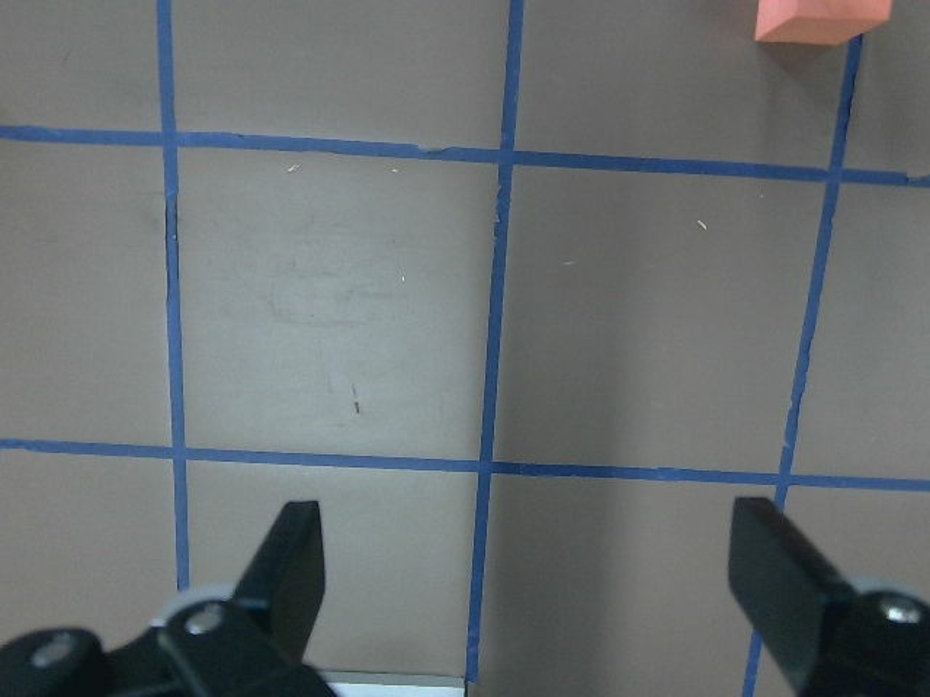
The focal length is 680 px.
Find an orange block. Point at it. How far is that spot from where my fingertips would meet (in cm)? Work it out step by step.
Where the fingertips would meet: at (525, 511), depth ≈ 15.9 cm
Orange block: at (829, 22), depth ≈ 42.0 cm
Forward = object depth - fingertip depth = 42.0 - 15.9 = 26.1 cm
Right of the fingertips ≈ 20.7 cm
Down from the fingertips ≈ -24.0 cm
Distance = sqrt(forward^2 + right^2 + down^2) = sqrt(26.1^2 + 20.7^2 + (-24.0)^2) = 41.1 cm
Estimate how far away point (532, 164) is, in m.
0.490
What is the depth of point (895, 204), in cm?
50.1
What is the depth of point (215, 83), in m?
0.474
